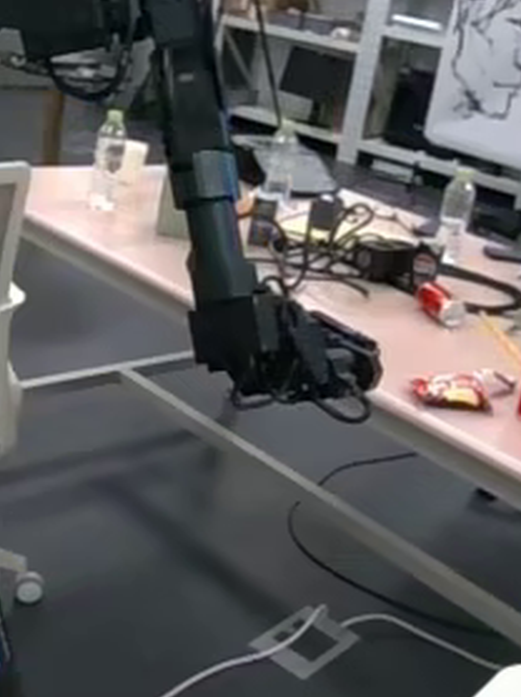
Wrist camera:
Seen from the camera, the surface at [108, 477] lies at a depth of 259.7cm.
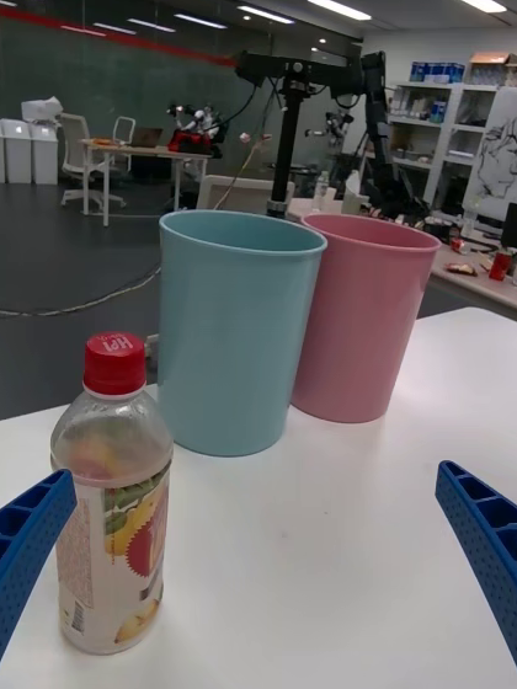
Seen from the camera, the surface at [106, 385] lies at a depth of 24.4cm.
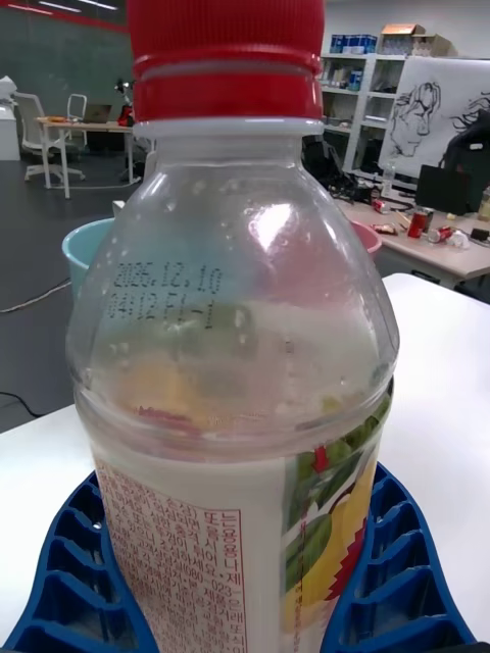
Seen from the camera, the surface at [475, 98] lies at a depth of 493.2cm.
